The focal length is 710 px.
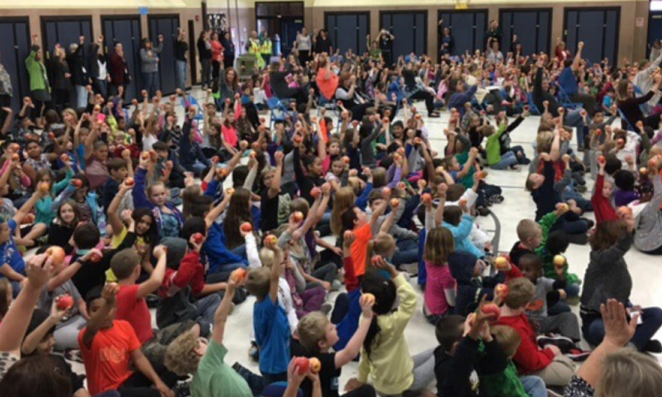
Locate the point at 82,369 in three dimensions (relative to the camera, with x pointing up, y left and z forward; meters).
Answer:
(-1.22, 1.77, 5.10)

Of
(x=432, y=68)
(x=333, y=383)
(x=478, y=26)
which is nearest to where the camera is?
(x=333, y=383)

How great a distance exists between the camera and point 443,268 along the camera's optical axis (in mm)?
5378

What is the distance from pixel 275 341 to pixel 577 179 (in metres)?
6.47

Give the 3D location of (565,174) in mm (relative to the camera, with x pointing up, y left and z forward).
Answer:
(286, -2772, 8368)

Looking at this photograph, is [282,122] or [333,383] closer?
[333,383]

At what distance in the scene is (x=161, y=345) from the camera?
15.4 feet

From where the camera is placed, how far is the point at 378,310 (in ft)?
13.9

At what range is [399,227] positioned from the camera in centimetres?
703

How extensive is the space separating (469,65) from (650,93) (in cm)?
789

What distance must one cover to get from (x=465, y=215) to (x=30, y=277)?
3.83 meters

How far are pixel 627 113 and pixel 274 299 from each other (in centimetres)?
866

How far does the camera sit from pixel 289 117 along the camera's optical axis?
1143 centimetres

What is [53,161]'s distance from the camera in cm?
907

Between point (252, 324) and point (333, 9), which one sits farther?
point (333, 9)

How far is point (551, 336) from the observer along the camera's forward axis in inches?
206

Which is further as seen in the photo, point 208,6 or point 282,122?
point 208,6

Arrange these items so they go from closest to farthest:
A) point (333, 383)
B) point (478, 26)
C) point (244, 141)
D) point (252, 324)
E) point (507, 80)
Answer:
point (333, 383), point (252, 324), point (244, 141), point (507, 80), point (478, 26)

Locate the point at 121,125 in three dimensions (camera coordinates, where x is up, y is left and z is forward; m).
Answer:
(1.17, 3.36, 11.38)

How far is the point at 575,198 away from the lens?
27.7 ft

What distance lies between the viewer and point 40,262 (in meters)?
2.87

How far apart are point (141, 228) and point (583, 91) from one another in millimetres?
11742

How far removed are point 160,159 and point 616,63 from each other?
1952 centimetres
